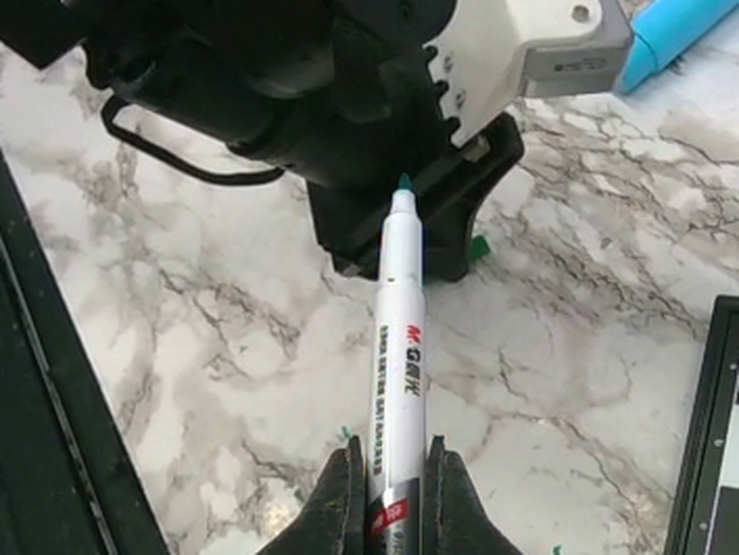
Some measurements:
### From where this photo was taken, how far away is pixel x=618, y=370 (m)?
0.375

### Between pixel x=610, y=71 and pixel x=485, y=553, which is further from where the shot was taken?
pixel x=610, y=71

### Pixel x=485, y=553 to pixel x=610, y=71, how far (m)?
0.250

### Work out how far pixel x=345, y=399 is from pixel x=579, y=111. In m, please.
0.212

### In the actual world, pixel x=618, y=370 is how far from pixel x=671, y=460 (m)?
0.051

